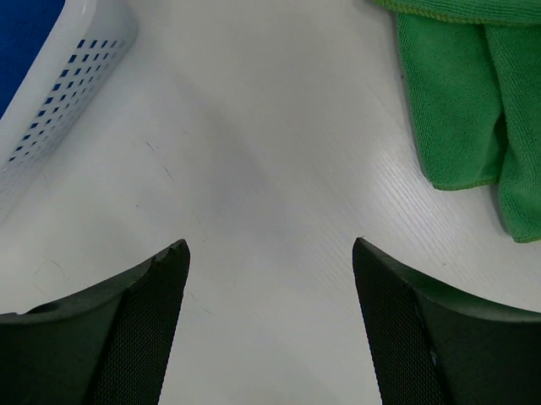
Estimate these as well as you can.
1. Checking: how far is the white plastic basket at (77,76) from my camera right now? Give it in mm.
around 205 mm
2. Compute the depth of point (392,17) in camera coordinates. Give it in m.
around 0.210 m
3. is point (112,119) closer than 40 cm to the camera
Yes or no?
yes
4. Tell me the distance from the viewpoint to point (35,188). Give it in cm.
around 29.6 cm
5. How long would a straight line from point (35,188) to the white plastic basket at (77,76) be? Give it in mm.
around 148 mm
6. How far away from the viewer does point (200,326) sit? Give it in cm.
around 30.1 cm
